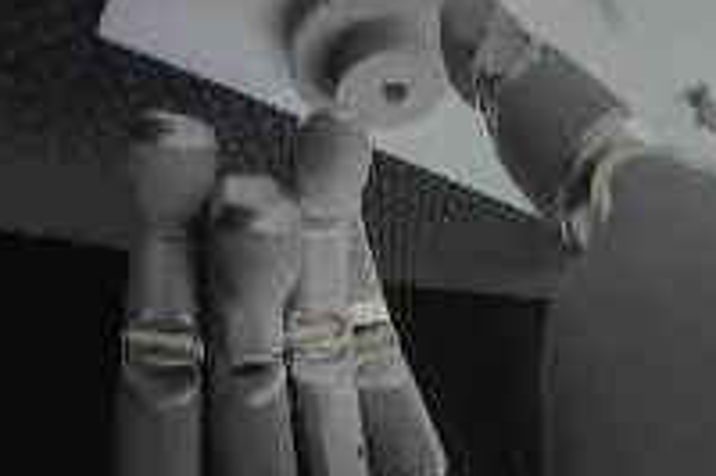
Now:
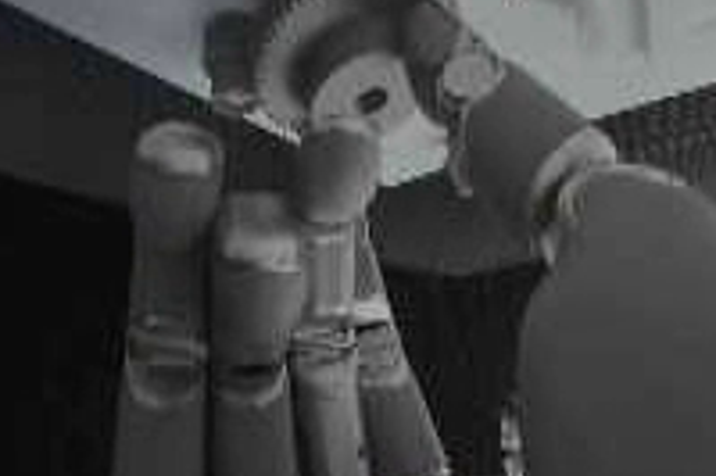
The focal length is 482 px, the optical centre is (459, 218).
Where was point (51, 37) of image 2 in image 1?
[441, 183]
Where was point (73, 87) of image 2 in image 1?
[432, 209]
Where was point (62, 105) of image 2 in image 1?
[416, 221]
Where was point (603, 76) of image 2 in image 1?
out of view
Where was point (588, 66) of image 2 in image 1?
out of view
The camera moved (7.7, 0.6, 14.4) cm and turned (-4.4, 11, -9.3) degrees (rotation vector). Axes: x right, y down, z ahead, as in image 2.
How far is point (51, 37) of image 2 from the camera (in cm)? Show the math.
In image 1: (441, 183)
Lens distortion: too large to triangulate
Depth by eye ~ 12.1 cm
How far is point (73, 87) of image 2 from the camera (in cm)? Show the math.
In image 1: (432, 209)
Lens distortion: too large to triangulate
Depth by eye ~ 14.7 cm
